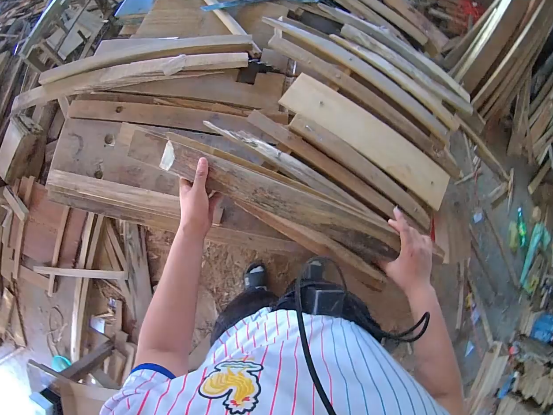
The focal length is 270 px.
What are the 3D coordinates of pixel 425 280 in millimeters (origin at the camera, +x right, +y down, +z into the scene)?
(296, 140, 466)

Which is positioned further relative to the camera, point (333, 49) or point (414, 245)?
point (333, 49)

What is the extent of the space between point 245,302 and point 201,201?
0.887ft

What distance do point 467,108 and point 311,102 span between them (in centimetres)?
51.5

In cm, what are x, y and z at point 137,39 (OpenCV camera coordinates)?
(-39.3, -49.8, 60.9)

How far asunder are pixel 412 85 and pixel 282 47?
1.196 feet

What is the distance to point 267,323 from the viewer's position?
40.7cm

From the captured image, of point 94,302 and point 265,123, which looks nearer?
point 265,123

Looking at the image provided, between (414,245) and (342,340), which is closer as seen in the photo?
(342,340)

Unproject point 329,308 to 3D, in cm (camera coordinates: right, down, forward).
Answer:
(8.9, 16.5, 42.2)

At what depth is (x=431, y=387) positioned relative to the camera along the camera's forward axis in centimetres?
33.0

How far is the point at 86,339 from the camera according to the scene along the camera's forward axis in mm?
1210

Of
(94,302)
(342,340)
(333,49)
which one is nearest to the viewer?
(342,340)

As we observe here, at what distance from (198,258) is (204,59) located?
0.47 metres

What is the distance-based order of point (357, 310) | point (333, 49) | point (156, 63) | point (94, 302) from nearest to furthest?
1. point (357, 310)
2. point (156, 63)
3. point (333, 49)
4. point (94, 302)

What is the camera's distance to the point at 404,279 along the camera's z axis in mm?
476

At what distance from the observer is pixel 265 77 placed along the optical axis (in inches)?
24.63

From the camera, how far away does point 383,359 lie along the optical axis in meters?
0.30

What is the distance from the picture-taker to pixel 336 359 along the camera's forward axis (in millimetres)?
299

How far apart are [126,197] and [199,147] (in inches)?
8.67

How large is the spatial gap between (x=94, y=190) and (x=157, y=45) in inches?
16.96

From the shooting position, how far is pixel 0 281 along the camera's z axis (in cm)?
115.7

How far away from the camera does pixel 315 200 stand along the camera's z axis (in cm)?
49.6
